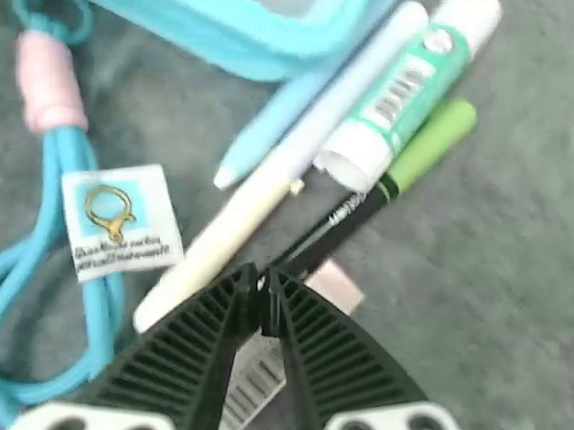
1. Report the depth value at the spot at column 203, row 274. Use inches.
Approx. 5.1 inches
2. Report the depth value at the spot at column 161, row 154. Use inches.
Approx. 5.6 inches
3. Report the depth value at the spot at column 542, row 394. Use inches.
Approx. 5.7 inches
